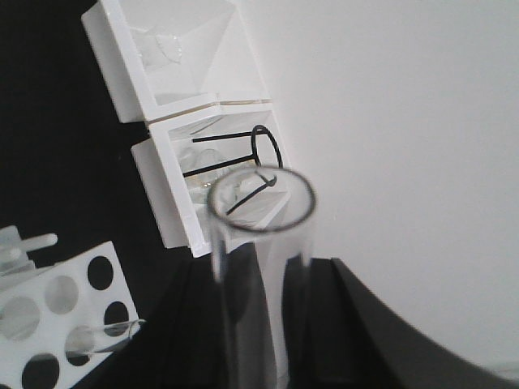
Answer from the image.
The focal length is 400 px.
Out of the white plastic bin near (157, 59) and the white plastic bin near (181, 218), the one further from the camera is the white plastic bin near (157, 59).
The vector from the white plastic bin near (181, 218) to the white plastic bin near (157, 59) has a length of 24.9 cm.
